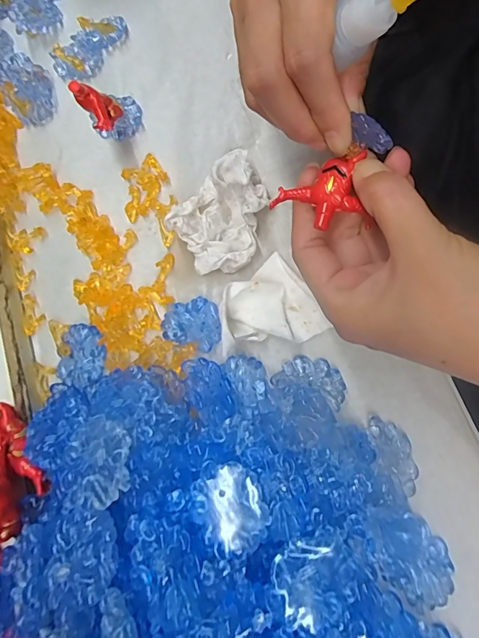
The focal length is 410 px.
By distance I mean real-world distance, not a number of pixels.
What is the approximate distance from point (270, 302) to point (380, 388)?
7.4 centimetres

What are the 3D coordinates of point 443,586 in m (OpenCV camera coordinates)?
(0.095, 0.118, 0.205)

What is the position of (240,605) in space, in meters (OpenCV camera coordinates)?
(0.003, 0.110, 0.190)

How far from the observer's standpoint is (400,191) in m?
0.14

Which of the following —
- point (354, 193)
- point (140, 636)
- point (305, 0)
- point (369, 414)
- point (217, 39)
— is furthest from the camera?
point (217, 39)

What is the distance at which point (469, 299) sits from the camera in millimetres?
131

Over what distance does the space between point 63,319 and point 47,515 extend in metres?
0.10

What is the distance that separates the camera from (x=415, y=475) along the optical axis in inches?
8.13

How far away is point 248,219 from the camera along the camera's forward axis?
23.2 cm

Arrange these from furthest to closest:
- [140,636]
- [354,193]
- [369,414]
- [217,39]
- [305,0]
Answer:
1. [217,39]
2. [369,414]
3. [140,636]
4. [354,193]
5. [305,0]

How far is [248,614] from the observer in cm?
18.8

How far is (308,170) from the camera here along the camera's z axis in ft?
0.58

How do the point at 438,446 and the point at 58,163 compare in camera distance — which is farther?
the point at 58,163

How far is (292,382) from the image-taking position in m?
0.23

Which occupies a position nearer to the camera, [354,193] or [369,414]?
[354,193]

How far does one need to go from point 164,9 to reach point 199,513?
1.039 feet

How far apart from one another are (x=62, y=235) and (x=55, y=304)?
0.04m

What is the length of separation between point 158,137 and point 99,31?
0.10 m

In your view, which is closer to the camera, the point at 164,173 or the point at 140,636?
the point at 140,636

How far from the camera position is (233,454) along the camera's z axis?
211 millimetres

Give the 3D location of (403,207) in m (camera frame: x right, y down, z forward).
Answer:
(0.061, -0.041, 0.141)

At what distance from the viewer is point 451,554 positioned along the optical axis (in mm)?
207

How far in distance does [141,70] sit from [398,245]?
23.3 centimetres
